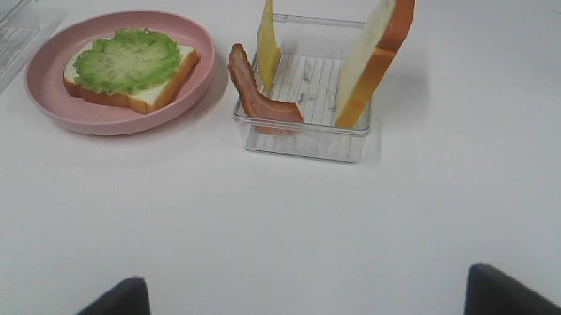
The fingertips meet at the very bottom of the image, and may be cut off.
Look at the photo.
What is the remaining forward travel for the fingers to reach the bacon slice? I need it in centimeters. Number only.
36.1
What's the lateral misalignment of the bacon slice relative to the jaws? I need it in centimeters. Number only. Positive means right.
-3.5
